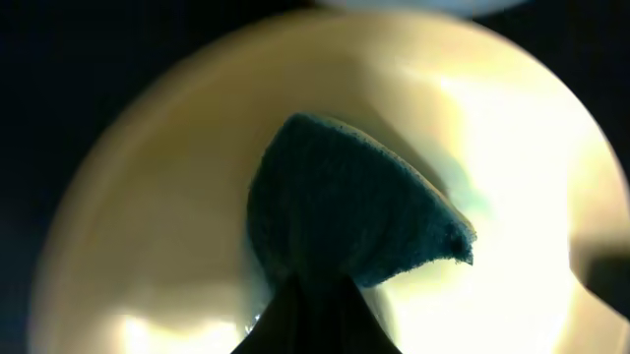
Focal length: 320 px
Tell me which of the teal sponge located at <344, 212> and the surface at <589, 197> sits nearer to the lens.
The teal sponge located at <344, 212>
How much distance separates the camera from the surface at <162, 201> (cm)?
9.5 cm
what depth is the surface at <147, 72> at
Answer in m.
0.093 m
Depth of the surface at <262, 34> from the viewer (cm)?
9.7 cm
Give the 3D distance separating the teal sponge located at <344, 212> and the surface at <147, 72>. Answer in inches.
2.8 in
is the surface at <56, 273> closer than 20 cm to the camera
Yes
